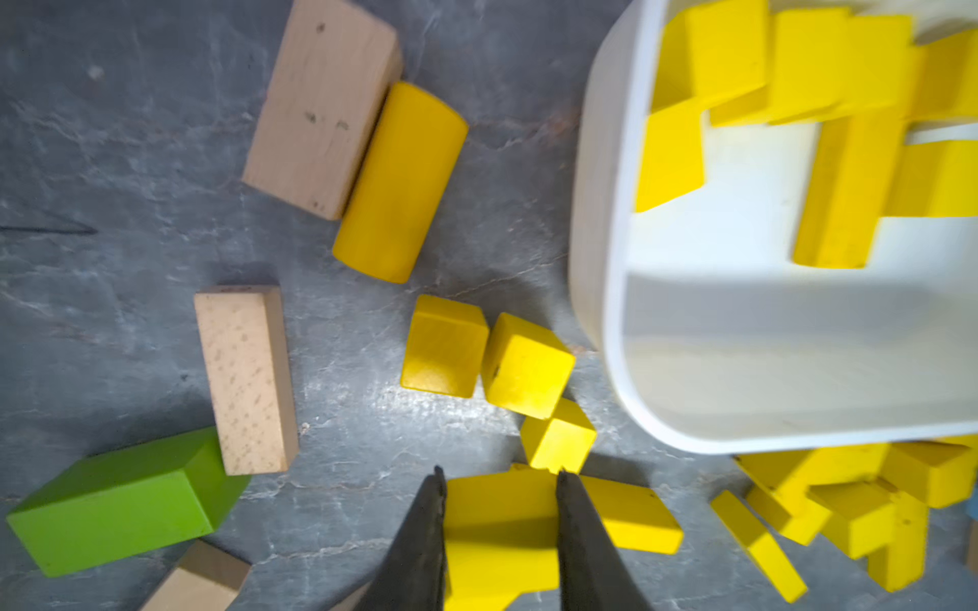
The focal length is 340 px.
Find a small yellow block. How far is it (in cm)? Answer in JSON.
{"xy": [450, 329], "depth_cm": 13.0}
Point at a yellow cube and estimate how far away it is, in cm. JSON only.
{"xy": [558, 440], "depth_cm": 15.7}
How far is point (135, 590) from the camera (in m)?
0.17
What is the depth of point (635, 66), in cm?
8.6
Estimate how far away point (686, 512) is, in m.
0.22
